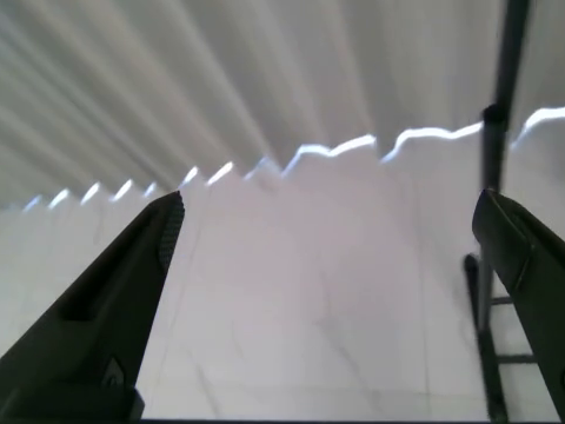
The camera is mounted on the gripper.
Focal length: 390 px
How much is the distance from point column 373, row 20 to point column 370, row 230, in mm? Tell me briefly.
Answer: distance from point column 373, row 20 to point column 370, row 230 is roughly 597 mm
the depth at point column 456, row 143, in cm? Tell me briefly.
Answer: In this image, the depth of point column 456, row 143 is roughly 125.5 cm.
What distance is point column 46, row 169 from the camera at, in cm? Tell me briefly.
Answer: The z-distance from the camera to point column 46, row 169 is 168.0 cm.
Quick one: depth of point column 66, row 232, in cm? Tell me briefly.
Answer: Point column 66, row 232 is at a depth of 175.4 cm.
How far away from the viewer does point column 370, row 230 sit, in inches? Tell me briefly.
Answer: The distance between the lens and point column 370, row 230 is 47.1 in.
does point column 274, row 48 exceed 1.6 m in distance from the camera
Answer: No.
